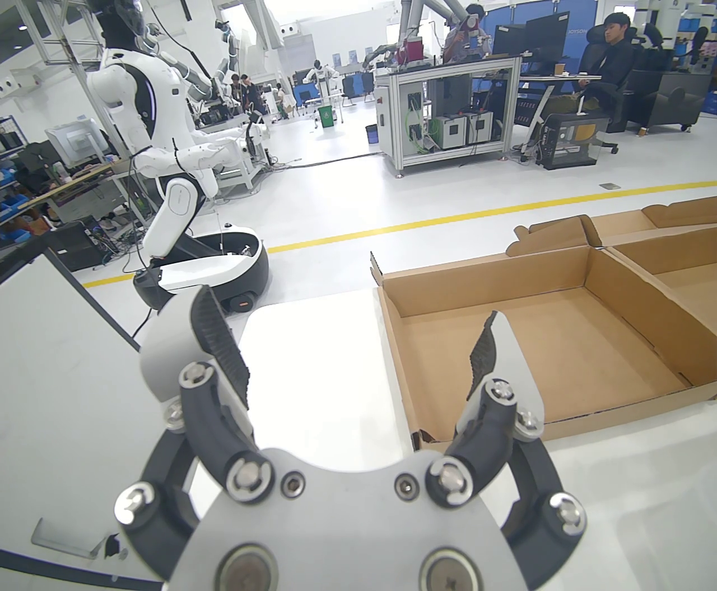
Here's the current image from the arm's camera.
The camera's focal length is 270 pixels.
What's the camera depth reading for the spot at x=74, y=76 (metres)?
3.0 metres
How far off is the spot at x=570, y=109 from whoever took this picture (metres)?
2.5 metres
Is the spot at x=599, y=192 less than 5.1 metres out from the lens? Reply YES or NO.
YES
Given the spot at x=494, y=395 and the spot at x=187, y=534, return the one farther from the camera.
the spot at x=494, y=395
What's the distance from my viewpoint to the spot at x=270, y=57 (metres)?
5.1 metres
